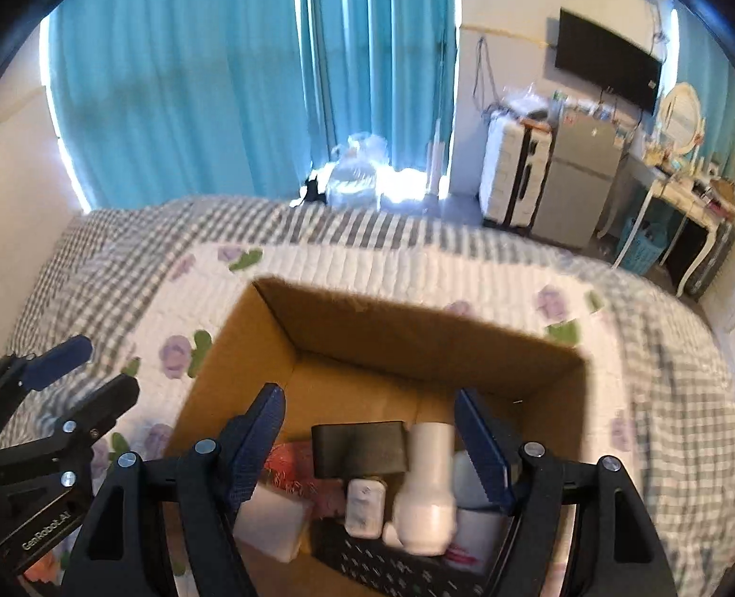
Question: At which pixel can you see the black block, and how far away, in centimetres?
Answer: x=359, y=449, 17 centimeters

Question: What distance separates pixel x=594, y=293 from the camera in centimetres? Number only.
Answer: 28

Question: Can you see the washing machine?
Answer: no

Question: Where in the image do you see a small white case, and how far from the camera (in centimetres)?
Answer: x=367, y=507, 15 centimeters

Question: Give a pixel on the open cardboard box, and its distance along the optical axis in centimetres.
Answer: x=417, y=333, 18 centimeters

